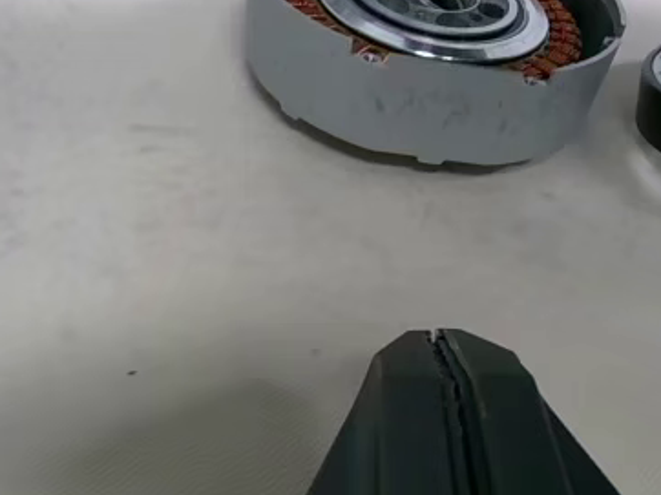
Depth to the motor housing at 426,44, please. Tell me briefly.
It's about 6.7 inches away.

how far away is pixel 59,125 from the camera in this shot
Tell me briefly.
Depth: 6.7 inches.

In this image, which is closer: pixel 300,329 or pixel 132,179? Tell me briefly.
Pixel 300,329, I think.

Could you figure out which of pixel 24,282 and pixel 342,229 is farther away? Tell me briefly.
I'd go with pixel 342,229.

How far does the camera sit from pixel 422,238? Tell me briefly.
It's about 6.2 inches away.

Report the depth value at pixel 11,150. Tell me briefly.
Maybe 6.4 inches.

